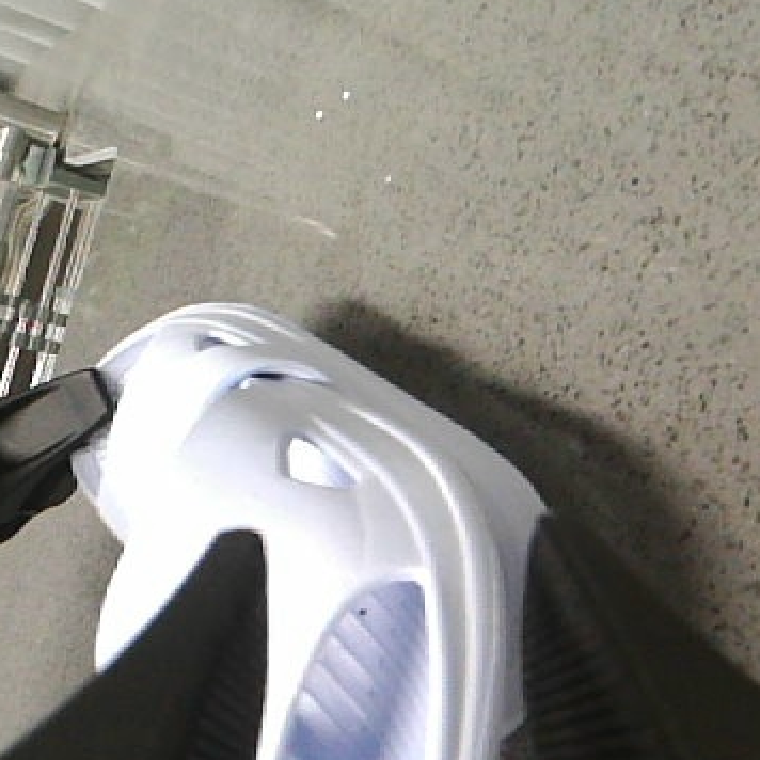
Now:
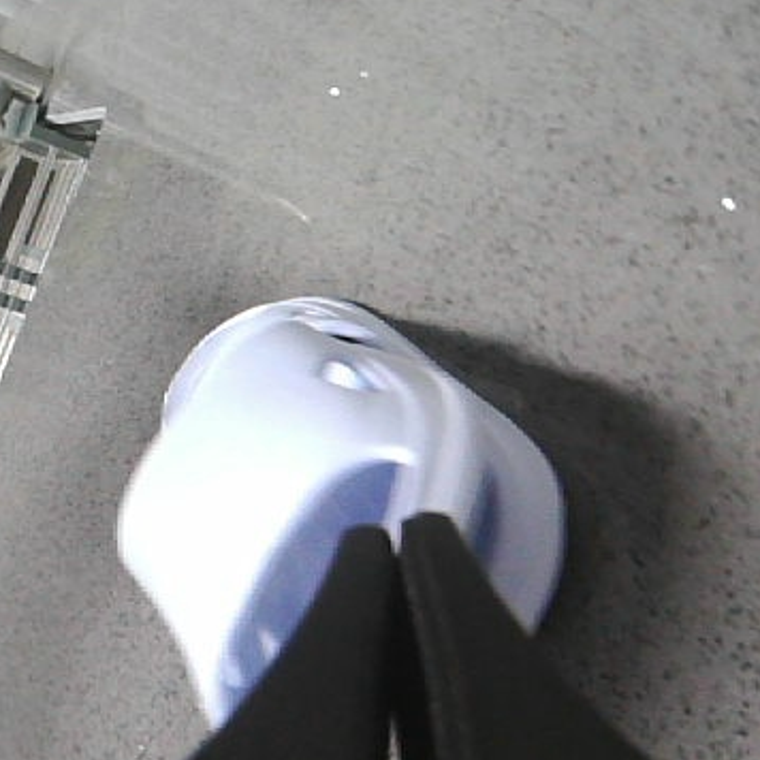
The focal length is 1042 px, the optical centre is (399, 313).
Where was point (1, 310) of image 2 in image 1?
[40, 353]
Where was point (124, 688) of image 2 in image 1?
hidden
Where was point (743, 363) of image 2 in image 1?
[716, 366]
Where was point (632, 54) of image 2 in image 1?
[595, 54]
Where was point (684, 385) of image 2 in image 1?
[659, 392]
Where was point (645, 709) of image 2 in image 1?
hidden
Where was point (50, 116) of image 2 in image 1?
[67, 159]
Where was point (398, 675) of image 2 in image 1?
on the gripper
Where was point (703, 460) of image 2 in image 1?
[682, 469]
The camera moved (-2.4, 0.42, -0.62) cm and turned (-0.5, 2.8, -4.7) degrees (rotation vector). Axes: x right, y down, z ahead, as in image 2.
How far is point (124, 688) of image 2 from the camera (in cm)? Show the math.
Same point in image 1: hidden, so can't triangulate
Depth by eye: about 48.5 cm
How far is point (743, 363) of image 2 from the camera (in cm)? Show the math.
Same point in image 1: (716, 366)
Lens distortion: small
With the camera's turn undone = (716, 366) rotated by (0.5, -2.8, 4.7) degrees = (656, 380)
Parallax in x = 656 - 743 = -87 px
Pixels from centre = 656 - 399 = 257 px
Depth = (focal length * move right - pixels from centre * move ahead) / parallax = (1042 * (-2.4) - 257 * (-0.62)) / (-87) = (-2500.8 - (-159.34)) / (-87) = -2341.46 / (-87) = 26.9 cm
